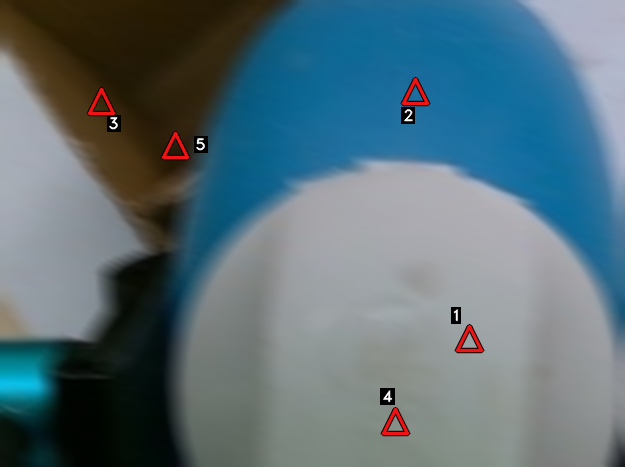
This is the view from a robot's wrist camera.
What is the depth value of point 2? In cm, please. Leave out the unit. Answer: 8.2
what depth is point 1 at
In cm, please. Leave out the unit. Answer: 5.7
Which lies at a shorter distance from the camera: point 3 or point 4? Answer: point 4
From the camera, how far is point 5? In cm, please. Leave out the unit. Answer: 36.2
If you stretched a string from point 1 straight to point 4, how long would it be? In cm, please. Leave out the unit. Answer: 0.9
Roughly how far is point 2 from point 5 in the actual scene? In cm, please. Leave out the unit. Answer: 29.3
